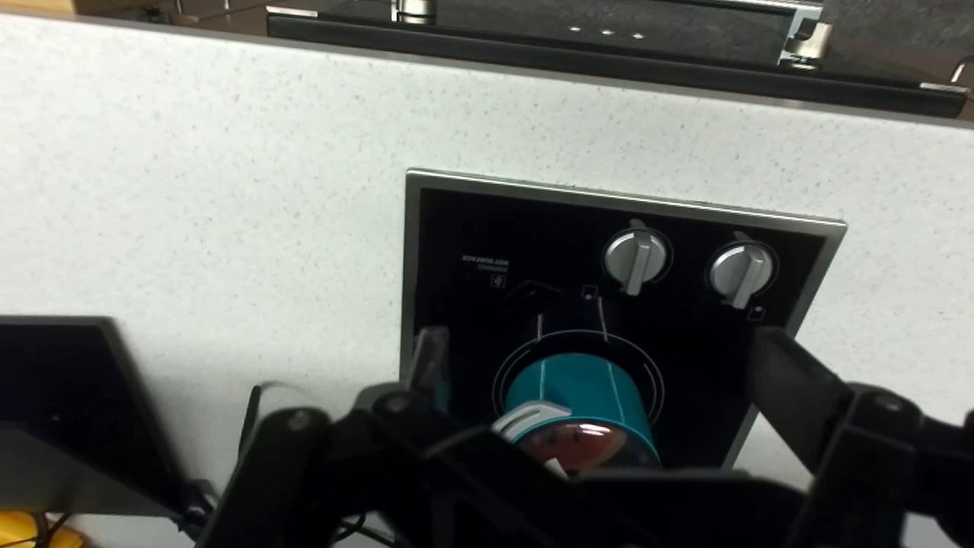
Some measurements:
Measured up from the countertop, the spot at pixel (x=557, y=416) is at 8.6 cm.
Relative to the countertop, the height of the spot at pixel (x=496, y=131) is 0.0 cm.
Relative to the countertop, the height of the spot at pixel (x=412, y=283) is 0.0 cm.
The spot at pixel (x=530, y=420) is 8.6 cm above the countertop.
